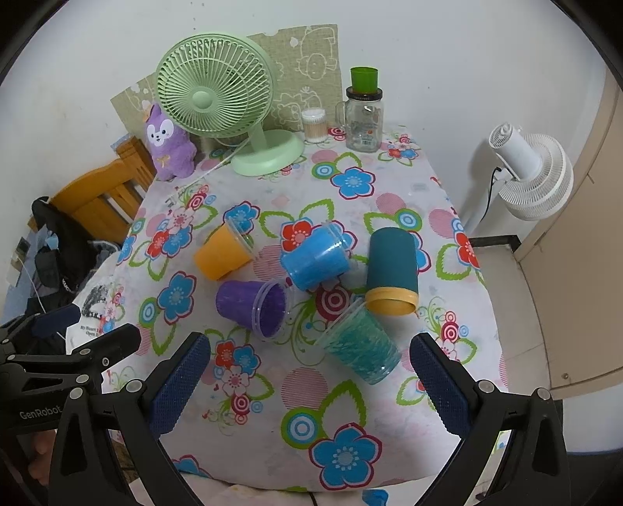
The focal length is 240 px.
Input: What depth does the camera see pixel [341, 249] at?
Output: 288 millimetres.
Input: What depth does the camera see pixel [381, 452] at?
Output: 215 millimetres.
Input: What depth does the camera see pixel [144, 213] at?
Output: 492 millimetres.
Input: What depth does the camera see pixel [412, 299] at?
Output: 258 millimetres.
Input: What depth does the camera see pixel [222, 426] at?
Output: 252 millimetres.
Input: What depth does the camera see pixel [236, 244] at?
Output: 319 millimetres.
